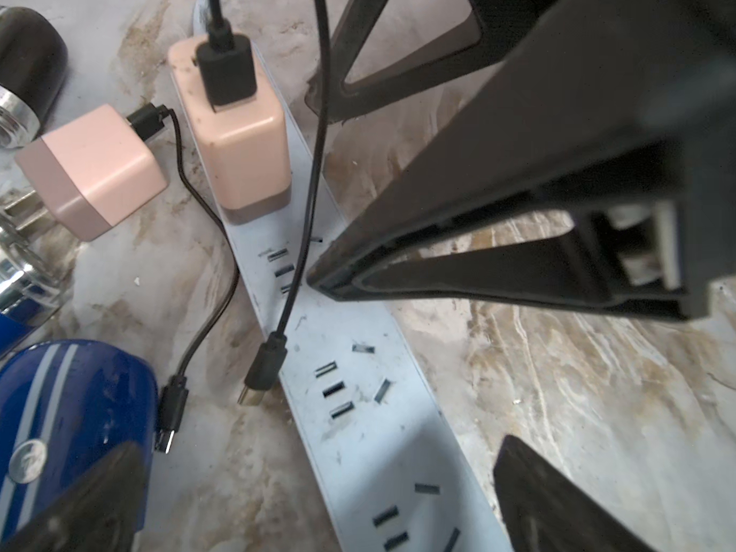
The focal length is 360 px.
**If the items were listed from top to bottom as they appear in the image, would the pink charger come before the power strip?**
Yes.

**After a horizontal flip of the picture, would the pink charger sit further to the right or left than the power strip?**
Right.

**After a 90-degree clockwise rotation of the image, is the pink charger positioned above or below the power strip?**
Above.

